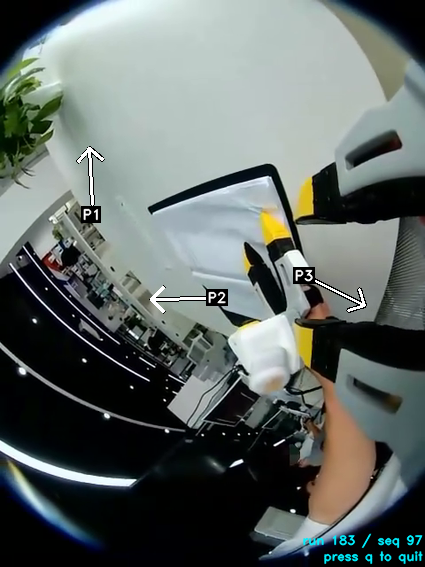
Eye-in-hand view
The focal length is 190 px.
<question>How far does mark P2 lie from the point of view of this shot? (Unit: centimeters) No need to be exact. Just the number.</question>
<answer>308</answer>
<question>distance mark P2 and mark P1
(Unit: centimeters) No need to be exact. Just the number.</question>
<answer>295</answer>
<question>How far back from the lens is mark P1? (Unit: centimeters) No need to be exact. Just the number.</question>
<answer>33</answer>
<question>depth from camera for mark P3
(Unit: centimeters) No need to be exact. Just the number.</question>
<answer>23</answer>
